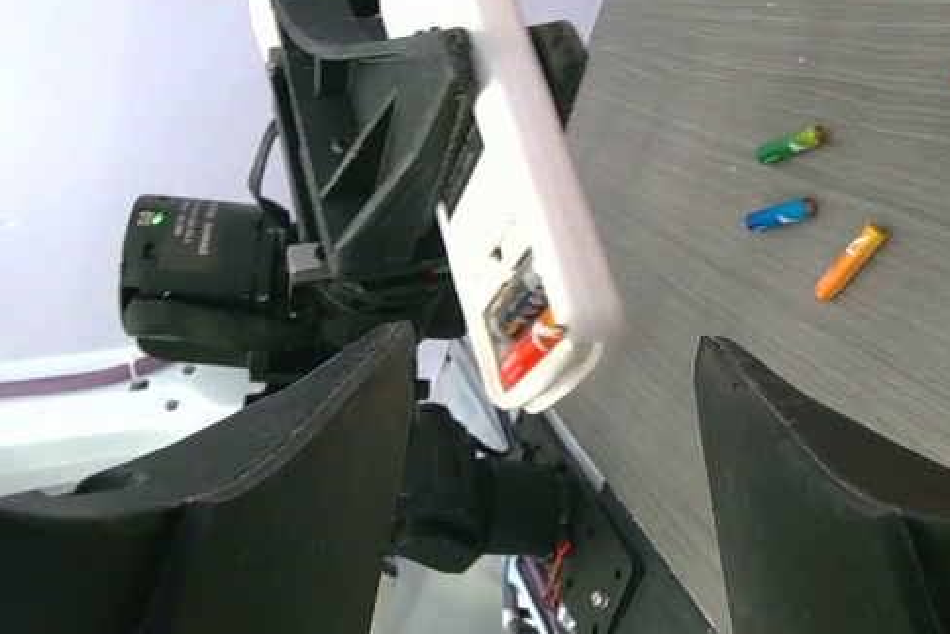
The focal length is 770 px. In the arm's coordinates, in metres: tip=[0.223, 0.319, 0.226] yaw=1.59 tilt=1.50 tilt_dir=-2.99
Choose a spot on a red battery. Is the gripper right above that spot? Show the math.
Red battery: at (548, 334)
Where the gripper would land: (557, 350)
Offset right in the image ≈ -0.002 m
Offset up in the image ≈ 0.004 m
Image right, in the arm's axes = (cos(yaw), sin(yaw)) = (cos(1.59), sin(1.59)) = (-0.019, 1.000)
Image up, in the arm's axes = (-sin(yaw), cos(yaw)) = (-1.000, -0.019)
Move = offset right · image right + offset up · image up = -0.002 · (-0.019, 1.000) + 0.004 · (-1.000, -0.019) = (-0.004, -0.002) m
New position = tip + move = (0.223, 0.319) + (-0.004, -0.002) = (0.219, 0.317) m
Length of the move = √((-0.004)² + (-0.002)²) = 0.004 m
Lined up (within 0.02 m)? 0.004 < 0.02, so yes
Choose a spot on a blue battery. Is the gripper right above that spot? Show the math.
Blue battery: at (791, 212)
Where the gripper would land: (557, 350)
Offset right in the image ≈ -0.103 m (as if seen from straight overhead; perspective puts the point's pixel right of the landing spot)
Offset up in the image ≈ 0.157 m
Image right, in the arm's axes = (cos(yaw), sin(yaw)) = (cos(1.59), sin(1.59)) = (-0.019, 1.000)
Image up, in the arm's axes = (-sin(yaw), cos(yaw)) = (-1.000, -0.019)
Move = offset right · image right + offset up · image up = -0.103 · (-0.019, 1.000) + 0.157 · (-1.000, -0.019) = (-0.155, -0.106) m
New position = tip + move = (0.223, 0.319) + (-0.155, -0.106) = (0.068, 0.213) m
Length of the move = √((-0.155)² + (-0.106)²) = 0.188 m
Lined up (within 0.02 m)? 0.188 ≥ 0.02, so no
